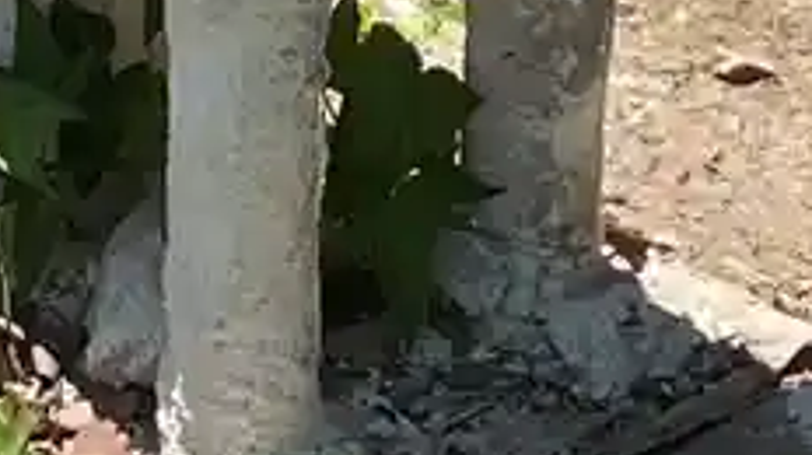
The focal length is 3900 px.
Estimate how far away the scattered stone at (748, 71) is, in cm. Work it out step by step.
Edges: (712, 72), (775, 72)
Physical span ≈ 7.7 cm
Span in pixels = 775 - 712 = 63 px
Distance = focal length · physical span / span in pixels = 3900 · 7.7 / 63 = 476.7 cm
